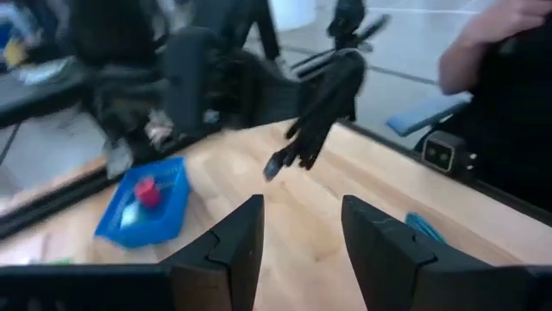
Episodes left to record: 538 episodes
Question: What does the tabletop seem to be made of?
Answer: The tabletop seems to be made of light-coloured wood.

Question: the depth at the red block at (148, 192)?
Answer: 18.6 inches

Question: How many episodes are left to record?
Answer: 538 episodes

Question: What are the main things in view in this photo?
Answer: Black robot arm, gripper jaws, blue bin, red object, wooden table, part of a person

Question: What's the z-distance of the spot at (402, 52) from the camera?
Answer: 110.1 inches

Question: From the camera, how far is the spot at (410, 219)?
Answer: 13.8 inches

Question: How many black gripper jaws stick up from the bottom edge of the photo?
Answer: Two

